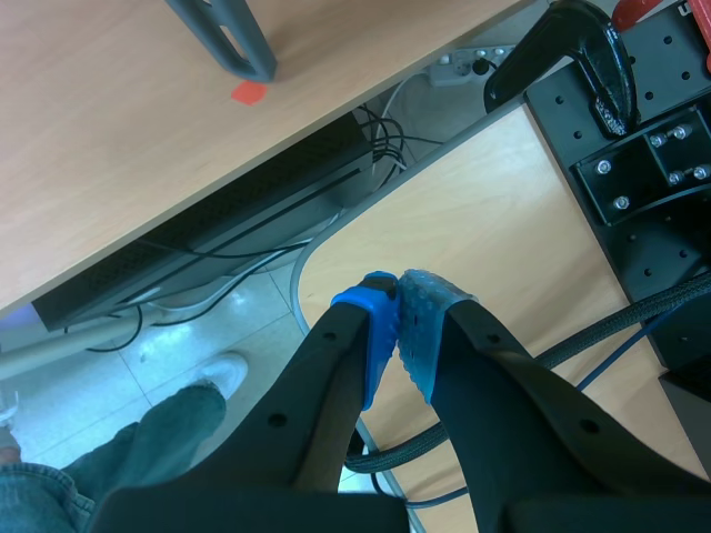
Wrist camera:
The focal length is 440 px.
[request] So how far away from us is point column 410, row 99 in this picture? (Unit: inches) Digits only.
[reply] 40.5
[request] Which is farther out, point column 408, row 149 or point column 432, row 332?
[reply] point column 408, row 149
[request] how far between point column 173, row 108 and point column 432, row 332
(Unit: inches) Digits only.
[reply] 13.3
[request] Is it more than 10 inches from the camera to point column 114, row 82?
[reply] Yes
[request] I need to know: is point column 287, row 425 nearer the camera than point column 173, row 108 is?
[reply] Yes
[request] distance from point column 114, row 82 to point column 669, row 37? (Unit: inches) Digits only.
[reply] 17.2
